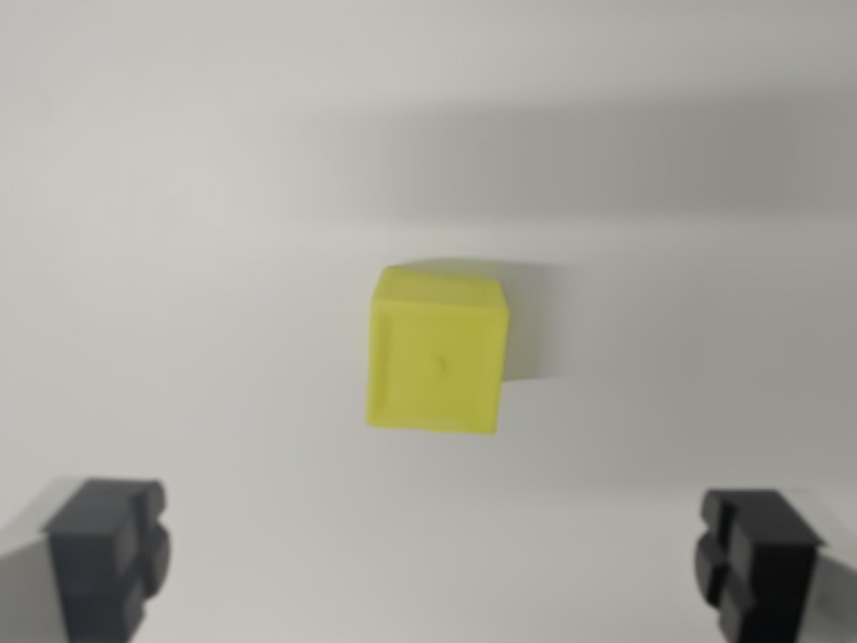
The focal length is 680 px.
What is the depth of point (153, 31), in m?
0.283
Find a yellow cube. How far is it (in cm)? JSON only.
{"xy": [438, 324], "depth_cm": 26.1}
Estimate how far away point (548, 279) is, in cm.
31.1
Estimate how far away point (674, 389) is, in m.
0.326
